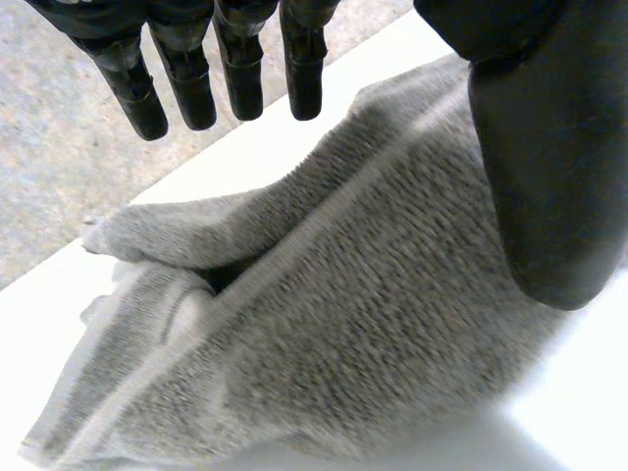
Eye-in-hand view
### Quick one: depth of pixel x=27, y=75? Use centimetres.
52.9 centimetres.

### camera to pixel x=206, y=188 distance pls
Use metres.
0.526 metres.

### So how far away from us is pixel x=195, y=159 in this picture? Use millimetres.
634 millimetres.

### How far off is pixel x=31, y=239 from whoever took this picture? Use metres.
0.583 metres.

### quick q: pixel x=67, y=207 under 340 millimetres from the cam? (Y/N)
N.

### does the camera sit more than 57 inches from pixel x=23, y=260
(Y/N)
N.

